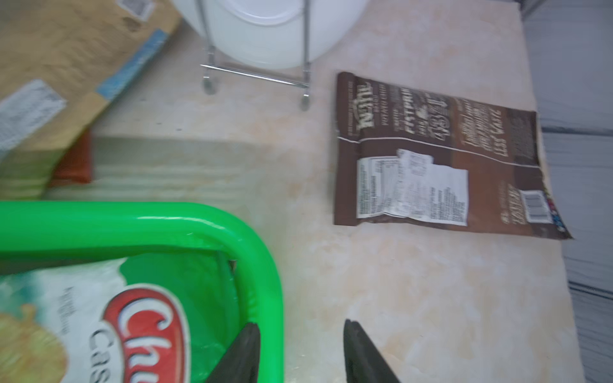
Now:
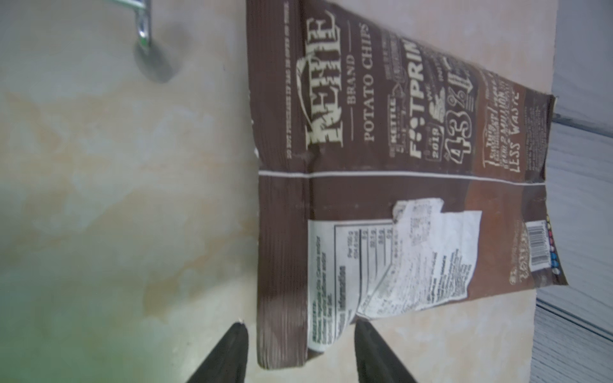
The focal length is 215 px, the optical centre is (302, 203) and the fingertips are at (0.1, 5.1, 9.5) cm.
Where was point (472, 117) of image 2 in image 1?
[448, 118]
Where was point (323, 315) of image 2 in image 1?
[365, 199]
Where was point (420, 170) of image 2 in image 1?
[413, 139]
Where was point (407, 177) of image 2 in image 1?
[404, 140]
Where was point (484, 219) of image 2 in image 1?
[470, 175]
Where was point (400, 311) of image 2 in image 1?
[410, 212]
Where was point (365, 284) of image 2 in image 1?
[385, 185]
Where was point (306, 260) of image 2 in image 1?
[356, 174]
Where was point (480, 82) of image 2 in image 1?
[454, 102]
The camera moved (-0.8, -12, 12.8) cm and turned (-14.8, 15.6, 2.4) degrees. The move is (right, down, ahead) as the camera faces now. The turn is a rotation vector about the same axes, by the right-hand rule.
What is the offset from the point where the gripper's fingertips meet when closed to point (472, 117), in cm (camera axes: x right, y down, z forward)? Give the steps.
Same point in image 1: (448, 118)
Lens distortion: small
With the camera's turn undone = (448, 118) rotated by (14.8, -15.6, -2.4) degrees = (383, 58)
Shift in x = 383 − 472 = -89 px
Pixels from centre = 383 − 302 = 81 px
Depth = (focal length × move right − pixels from centre × move ahead) / shift = (215 × (-0.8) − 81 × 12.8) / (-89) = (-172 − 1036.8) / (-89) = -1208.8 / (-89) = 13.6 cm
Right of the camera ≈ 10.8 cm
Down from the camera ≈ -5.1 cm
From the fingertips = (right, down, depth) − fingertips = (10.8, -5.1, 13.6) − (0.1, 5.1, 9.5) = (10.7, -10.2, 4.1) cm
Between the fingers? no
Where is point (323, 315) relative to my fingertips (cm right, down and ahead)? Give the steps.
Same point in image 1: (365, 199)
Lens distortion: small
With the camera's turn undone = (365, 199) rotated by (14.8, -15.6, -2.4) degrees = (304, 141)
Shift in y = 141 − 315 = -174 px
Pixels from centre = 141 − 203 = -62 px
Depth = (focal length × move down − pixels from centre × move ahead) / shift = (215 × (-12) − (-62) × 12.8) / (-174) = (-2580 − (-793.6)) / (-174) = -1786.4 / (-174) = 10.3 cm
Right of the camera ≈ 1.0 cm
Down from the camera ≈ 5.0 cm
From the fingertips = (right, down, depth) − fingertips = (1.0, 5.0, 10.3) − (0.1, 5.1, 9.5) = (0.9, -0.1, 0.8) cm
Between the fingers? maybe
